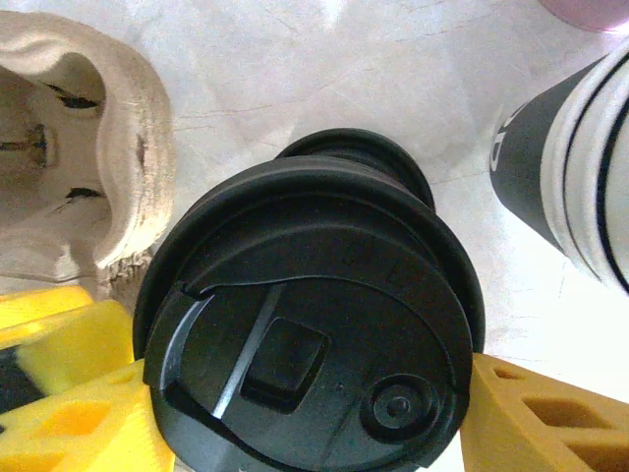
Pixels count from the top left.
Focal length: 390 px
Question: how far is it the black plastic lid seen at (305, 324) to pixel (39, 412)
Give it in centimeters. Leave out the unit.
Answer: 5.0

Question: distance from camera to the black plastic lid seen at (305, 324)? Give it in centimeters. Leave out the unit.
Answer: 7.7

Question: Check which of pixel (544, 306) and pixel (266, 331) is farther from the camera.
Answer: pixel (544, 306)

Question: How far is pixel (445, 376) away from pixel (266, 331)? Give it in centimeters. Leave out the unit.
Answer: 3.9

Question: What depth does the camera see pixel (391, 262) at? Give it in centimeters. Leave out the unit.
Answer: 7.4

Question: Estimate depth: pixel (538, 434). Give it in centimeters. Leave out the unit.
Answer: 6.1

